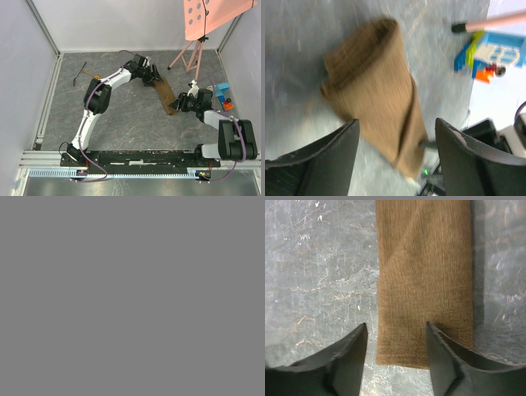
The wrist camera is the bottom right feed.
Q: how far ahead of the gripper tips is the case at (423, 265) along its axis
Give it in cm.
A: 3.4 cm
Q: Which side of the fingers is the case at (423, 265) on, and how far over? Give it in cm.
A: Right by 2.1 cm
